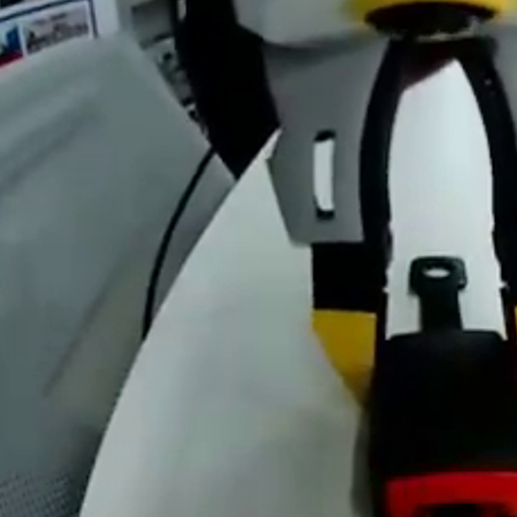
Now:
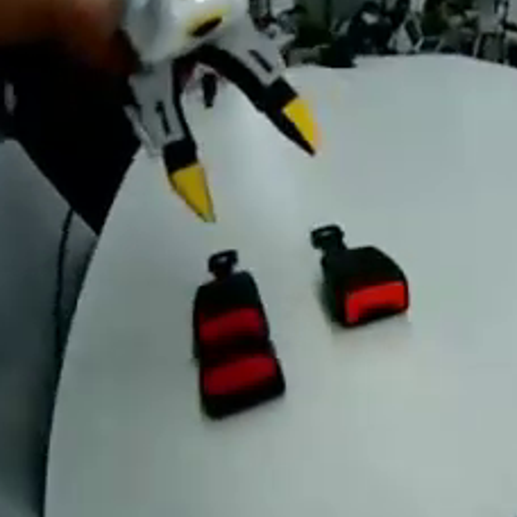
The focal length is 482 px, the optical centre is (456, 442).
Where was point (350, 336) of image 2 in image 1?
out of view
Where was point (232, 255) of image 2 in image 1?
[456, 267]
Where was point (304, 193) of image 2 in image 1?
out of view
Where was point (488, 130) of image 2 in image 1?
out of view
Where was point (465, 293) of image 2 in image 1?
out of view
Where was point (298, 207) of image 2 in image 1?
out of view
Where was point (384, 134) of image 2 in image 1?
out of view
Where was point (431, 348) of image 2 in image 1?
out of view
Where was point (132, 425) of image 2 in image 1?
out of view
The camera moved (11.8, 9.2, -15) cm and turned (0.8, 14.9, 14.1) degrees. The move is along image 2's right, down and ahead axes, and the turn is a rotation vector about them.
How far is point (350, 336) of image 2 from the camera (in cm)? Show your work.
In image 1: out of view, so can't triangulate
Depth by eye ≈ 31.4 cm
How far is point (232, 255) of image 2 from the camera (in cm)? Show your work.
In image 1: (456, 267)
Lens distortion: too large to triangulate
Depth by eye ≈ 37.1 cm
